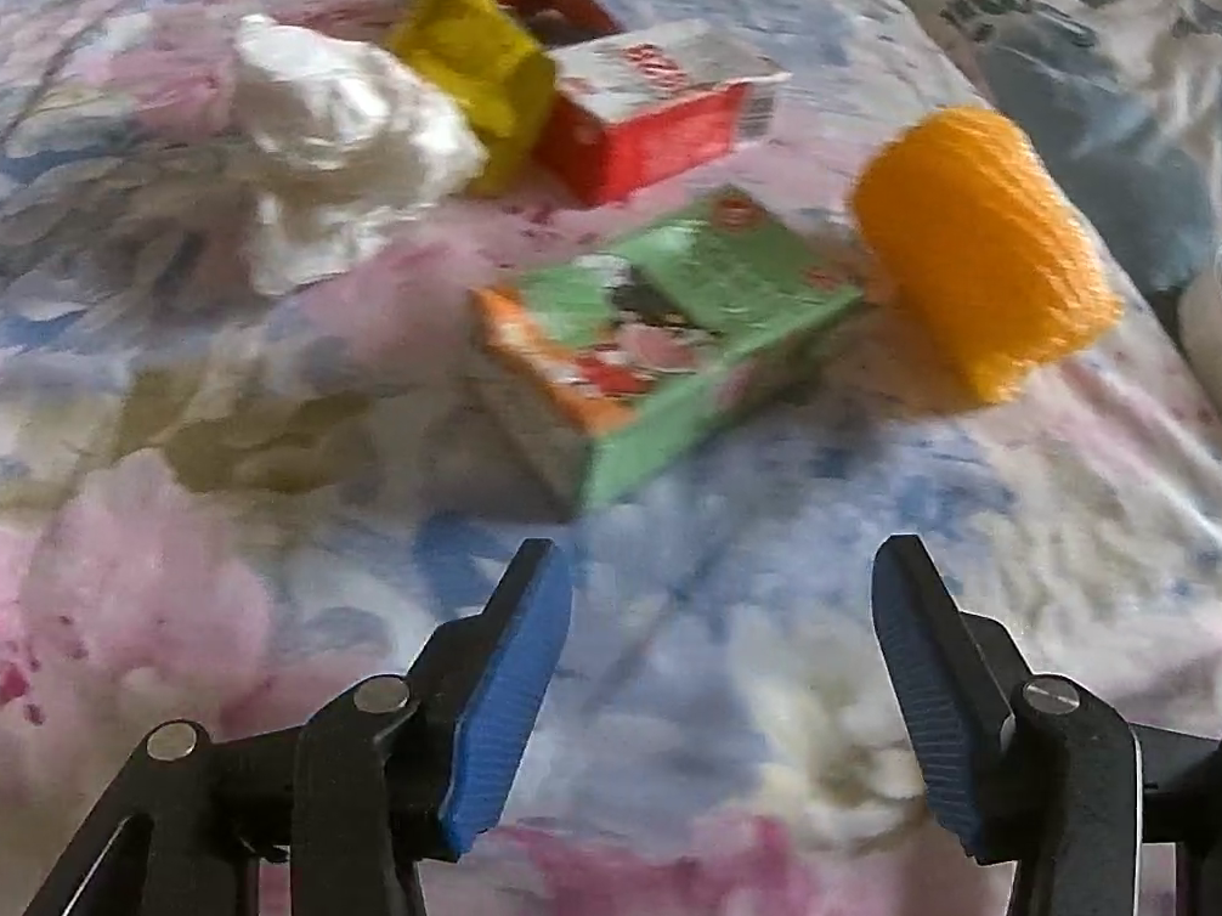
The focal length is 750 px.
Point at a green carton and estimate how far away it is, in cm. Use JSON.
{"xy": [611, 357], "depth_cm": 15.2}
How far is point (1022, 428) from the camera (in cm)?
21.0
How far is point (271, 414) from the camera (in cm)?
15.4
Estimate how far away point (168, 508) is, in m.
0.131
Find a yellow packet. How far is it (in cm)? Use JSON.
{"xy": [456, 33], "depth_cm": 18.7}
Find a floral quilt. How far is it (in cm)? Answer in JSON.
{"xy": [84, 495], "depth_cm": 12.5}
